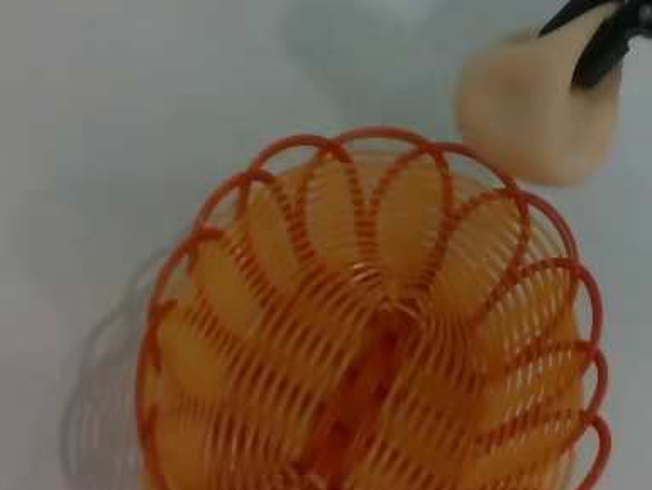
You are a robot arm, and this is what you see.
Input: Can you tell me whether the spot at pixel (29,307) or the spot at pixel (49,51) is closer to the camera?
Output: spot at pixel (29,307)
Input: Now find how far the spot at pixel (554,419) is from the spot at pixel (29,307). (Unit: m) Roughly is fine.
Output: 0.16
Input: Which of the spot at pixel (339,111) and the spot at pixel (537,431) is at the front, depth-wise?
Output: spot at pixel (537,431)
